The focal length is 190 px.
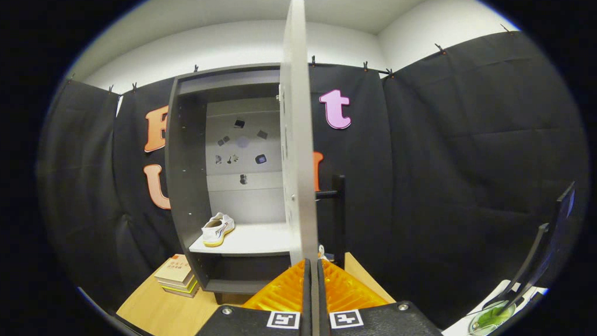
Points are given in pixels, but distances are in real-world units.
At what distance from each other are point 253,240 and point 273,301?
52.6cm

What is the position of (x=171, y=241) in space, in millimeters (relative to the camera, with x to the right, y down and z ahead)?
(-751, 463, 844)

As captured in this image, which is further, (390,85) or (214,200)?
(390,85)

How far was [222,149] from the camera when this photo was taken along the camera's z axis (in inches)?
30.07

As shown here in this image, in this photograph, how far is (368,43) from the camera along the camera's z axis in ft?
4.022

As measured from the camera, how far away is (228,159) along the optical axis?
2.511 feet

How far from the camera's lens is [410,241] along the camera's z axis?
95.3 cm

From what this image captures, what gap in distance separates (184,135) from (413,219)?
125.4cm

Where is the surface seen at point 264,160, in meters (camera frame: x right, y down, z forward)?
(-0.142, -0.036, 0.784)

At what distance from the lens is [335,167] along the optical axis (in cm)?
99.8

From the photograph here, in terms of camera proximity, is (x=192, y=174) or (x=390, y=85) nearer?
(x=192, y=174)

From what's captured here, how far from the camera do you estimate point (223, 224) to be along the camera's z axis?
581mm

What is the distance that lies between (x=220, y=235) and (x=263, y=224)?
21.6 cm

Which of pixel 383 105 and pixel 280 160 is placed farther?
pixel 383 105

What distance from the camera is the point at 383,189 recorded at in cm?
102.4

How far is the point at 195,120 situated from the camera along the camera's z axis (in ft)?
2.076

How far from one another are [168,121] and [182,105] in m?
0.109
